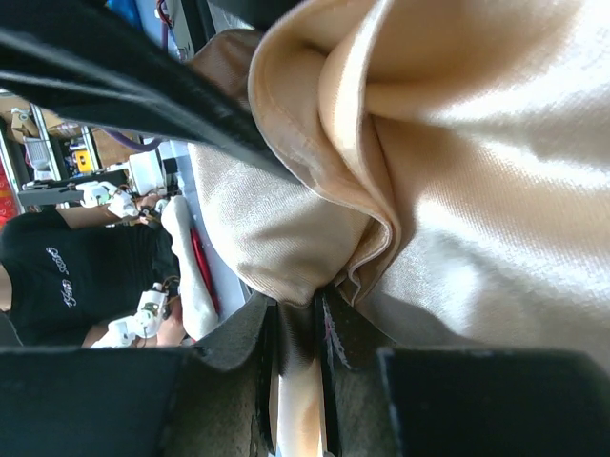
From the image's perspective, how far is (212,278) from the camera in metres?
0.643

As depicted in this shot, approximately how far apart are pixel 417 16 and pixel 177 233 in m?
0.680

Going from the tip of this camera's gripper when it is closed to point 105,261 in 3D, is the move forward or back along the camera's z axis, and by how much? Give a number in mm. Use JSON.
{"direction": "forward", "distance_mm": 935}

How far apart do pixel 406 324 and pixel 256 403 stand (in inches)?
2.09

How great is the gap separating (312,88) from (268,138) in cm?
1.8

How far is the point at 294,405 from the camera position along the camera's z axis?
12.1 centimetres

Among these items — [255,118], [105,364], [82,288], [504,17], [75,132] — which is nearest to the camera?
[105,364]

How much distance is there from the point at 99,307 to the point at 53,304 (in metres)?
0.119

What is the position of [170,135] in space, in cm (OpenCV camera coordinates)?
(-3.6, -2.5, 10.0)

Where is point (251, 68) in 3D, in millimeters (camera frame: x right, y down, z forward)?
(-13, -39, 90)

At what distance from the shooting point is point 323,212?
0.334 feet

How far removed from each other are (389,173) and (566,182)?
0.047 m

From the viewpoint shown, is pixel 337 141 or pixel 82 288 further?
pixel 82 288

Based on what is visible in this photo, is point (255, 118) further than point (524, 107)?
Yes

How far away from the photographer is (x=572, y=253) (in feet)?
0.197

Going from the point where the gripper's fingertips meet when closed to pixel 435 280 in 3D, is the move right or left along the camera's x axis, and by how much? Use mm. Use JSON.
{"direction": "right", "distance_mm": 36}

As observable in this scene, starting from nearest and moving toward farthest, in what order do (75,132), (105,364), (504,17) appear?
(105,364) < (504,17) < (75,132)

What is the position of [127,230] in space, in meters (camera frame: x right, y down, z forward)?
(-0.542, 0.004, 1.144)

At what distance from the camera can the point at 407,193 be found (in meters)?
0.097

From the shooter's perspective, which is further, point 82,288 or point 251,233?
point 82,288

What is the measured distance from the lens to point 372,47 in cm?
7.8

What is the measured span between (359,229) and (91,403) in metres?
0.083

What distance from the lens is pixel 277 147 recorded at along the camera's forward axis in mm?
90

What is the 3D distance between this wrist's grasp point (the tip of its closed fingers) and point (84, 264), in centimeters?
111.3

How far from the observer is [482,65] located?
0.222 feet

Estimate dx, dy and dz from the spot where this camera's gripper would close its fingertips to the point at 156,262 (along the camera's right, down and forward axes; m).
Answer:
(-0.432, 0.077, 0.953)

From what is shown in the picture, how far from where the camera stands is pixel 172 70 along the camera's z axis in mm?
67
